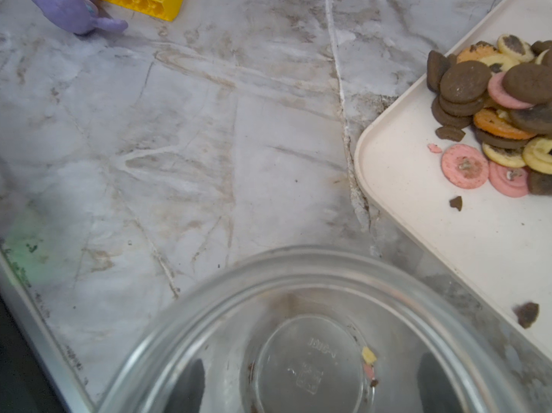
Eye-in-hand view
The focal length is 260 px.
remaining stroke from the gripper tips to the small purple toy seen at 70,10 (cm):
18
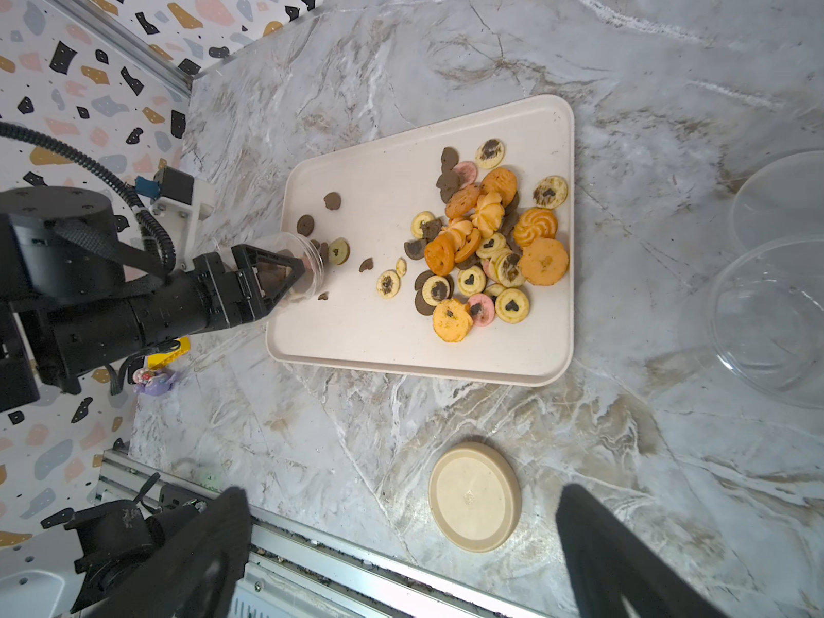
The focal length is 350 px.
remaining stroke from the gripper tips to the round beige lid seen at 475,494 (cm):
14
